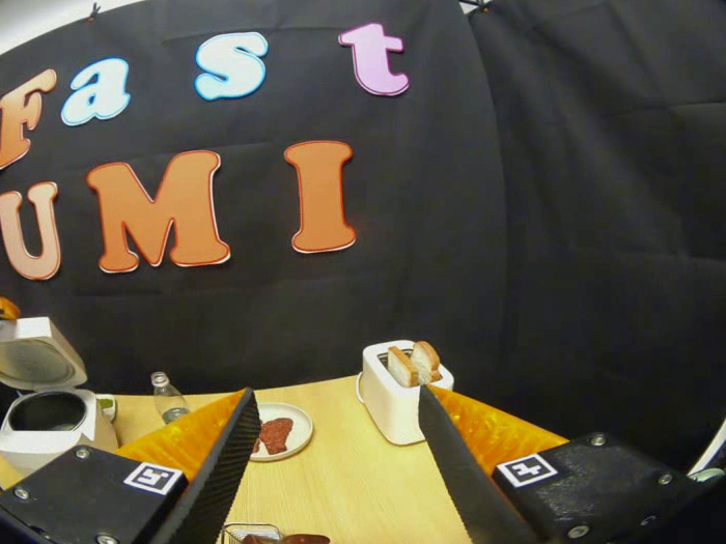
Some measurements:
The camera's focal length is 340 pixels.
### Estimate the distance between the camera and the plastic bottle at column 167, row 397. Answer in centimetres. Return JSON.
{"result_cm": 47.2}

### Out of pixel column 430, row 193 and the toaster at column 401, row 395, which one is the farther away? Return JSON.
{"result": "pixel column 430, row 193"}

### What's the 3D distance the toaster at column 401, row 395 to the plastic bottle at column 167, row 397? Answer in centimetres. Return JSON.
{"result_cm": 40.3}

### Depth to pixel column 145, row 280, please. Answer in centimetres. Return JSON.
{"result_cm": 70.6}

